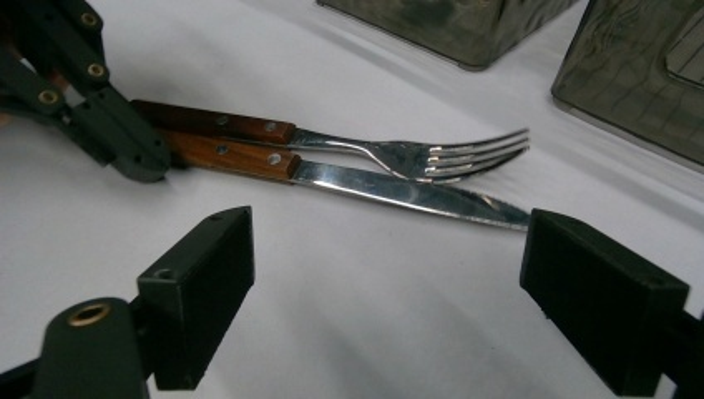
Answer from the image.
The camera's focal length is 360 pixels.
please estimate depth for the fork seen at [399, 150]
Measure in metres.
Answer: 0.164
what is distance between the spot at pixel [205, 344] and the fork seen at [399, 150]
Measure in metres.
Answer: 0.119
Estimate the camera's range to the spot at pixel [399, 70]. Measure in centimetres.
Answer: 20.7
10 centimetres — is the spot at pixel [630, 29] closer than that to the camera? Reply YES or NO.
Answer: NO
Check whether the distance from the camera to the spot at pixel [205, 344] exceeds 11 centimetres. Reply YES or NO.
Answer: NO
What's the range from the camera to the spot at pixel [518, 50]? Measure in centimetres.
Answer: 21.1
